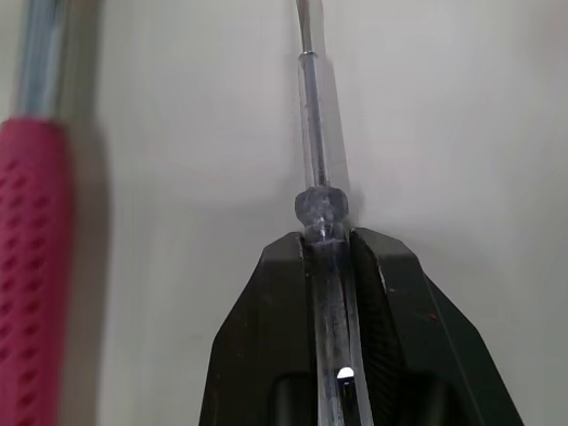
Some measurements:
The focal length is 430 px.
Operator: Measure how far the point at (x=121, y=172) and the hammer at (x=18, y=232) are from each other.
Robot: 2.7 cm
Operator: What's the depth to the hammer at (x=18, y=232)?
Robot: 9.5 cm
Operator: Measure the point at (x=224, y=335) to the point at (x=239, y=100), straight line.
Robot: 6.6 cm
Operator: What distance is the point at (x=112, y=191) from the camera at?
Robot: 10.9 cm
Operator: Would you say the point at (x=15, y=416) lies more than 5.3 cm from where the camera is?
Robot: yes
